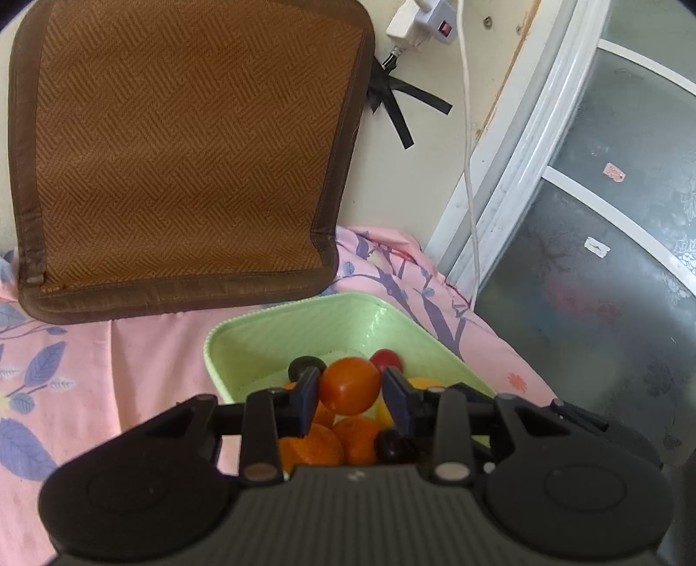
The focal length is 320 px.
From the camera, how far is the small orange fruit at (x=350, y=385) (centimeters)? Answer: approximately 14.6 centimeters
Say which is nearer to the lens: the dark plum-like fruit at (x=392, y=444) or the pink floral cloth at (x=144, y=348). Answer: the dark plum-like fruit
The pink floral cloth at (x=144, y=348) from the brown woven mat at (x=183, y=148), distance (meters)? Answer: approximately 0.184 meters
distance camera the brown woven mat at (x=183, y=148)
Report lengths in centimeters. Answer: approximately 25.0 centimeters
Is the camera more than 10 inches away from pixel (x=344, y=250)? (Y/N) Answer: Y
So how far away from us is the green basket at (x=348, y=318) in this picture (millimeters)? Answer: approximately 279 millimeters
